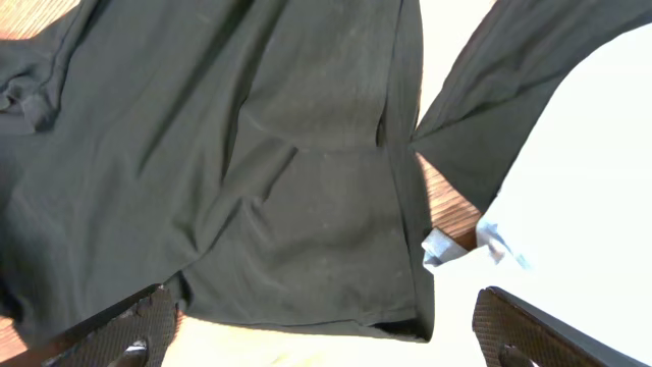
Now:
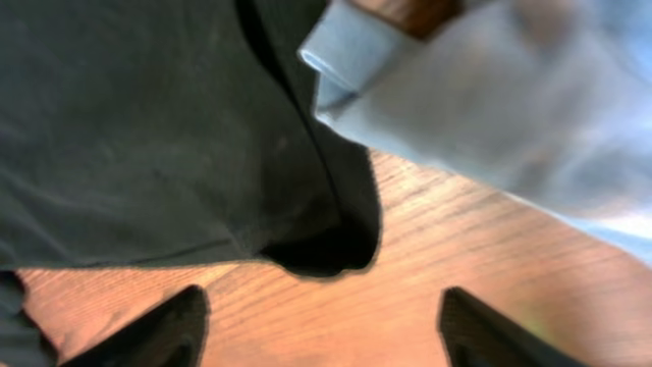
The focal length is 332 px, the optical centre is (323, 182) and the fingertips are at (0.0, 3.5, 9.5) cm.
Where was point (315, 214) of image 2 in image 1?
[404, 310]
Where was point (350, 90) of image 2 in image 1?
[439, 260]
